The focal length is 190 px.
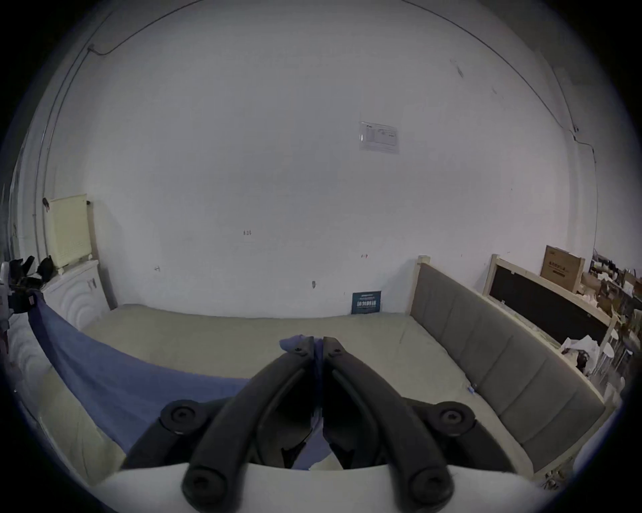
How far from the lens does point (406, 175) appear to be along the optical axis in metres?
0.896

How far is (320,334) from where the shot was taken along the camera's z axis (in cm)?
87.1

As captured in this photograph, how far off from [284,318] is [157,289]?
86.1cm

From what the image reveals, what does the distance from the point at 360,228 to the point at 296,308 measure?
557 millimetres

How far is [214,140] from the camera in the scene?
0.753 m

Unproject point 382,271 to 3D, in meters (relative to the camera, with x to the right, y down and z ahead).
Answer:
(0.344, 0.083, 1.032)

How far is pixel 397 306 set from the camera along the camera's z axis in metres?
1.084

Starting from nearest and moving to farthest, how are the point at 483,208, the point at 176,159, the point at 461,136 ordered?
the point at 176,159 < the point at 461,136 < the point at 483,208

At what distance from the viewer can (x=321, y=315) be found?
3.459ft

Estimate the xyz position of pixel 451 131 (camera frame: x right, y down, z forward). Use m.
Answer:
(0.810, -0.783, 0.828)

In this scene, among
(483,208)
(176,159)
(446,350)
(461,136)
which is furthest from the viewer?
(483,208)

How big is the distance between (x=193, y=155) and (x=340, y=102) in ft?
2.648

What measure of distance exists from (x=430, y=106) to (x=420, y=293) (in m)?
1.122

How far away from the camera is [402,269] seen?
1.040 metres

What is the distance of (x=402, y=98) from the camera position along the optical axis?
0.759 metres

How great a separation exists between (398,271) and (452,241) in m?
0.436

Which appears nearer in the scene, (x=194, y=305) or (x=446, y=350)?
(x=446, y=350)

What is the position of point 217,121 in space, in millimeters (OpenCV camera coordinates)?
(-535, -700, 724)

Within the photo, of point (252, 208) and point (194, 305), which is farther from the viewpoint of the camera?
point (194, 305)

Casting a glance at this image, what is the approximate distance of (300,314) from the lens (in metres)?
1.048

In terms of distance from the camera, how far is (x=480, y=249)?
1.086m

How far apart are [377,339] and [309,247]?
0.557 metres

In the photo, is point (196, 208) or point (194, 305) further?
point (194, 305)
